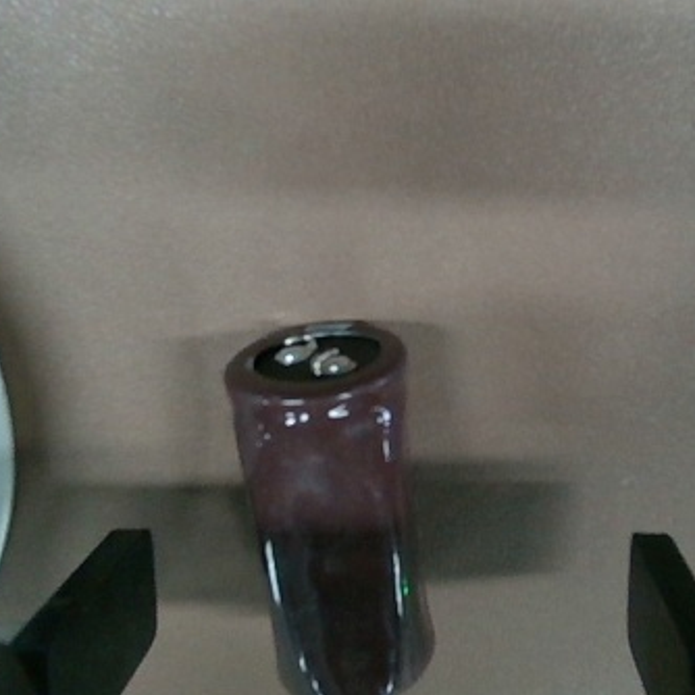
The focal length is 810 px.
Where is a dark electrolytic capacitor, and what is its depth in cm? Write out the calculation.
Position in the image: (317, 390)
Endpoints: (259, 530), (409, 502)
Apparent span = sqrt((409 - 259)**2 + (530 - 502)**2) = 153 px
True span ~ 2.5 cm
Depth = focal length * true span / apparent span = 810 * 2.5 / 153 = 13.2 cm
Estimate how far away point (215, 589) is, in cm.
16.3
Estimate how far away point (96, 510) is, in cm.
15.5
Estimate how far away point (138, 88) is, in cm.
13.3
